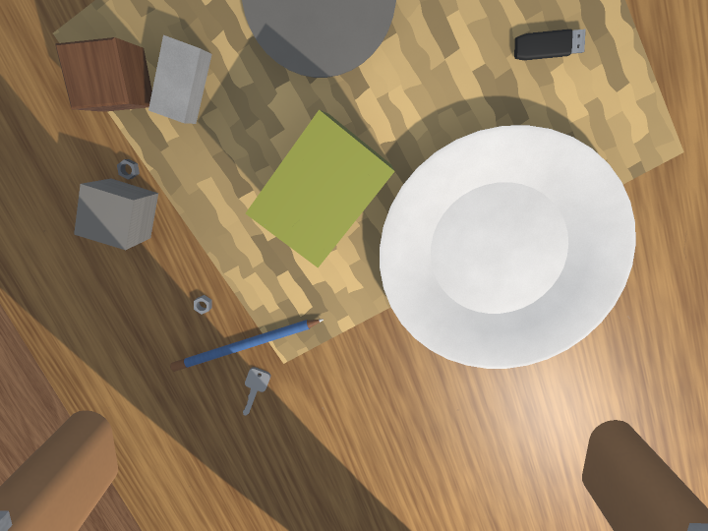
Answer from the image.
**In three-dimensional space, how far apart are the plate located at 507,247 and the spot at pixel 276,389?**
Straight line: 9.0 inches.

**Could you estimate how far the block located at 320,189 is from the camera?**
It's roughly 10.9 inches from the lens.

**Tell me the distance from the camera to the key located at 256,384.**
It's about 15.2 inches away.

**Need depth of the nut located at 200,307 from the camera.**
Approximately 14.5 inches.

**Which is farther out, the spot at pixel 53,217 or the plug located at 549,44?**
That's the spot at pixel 53,217.

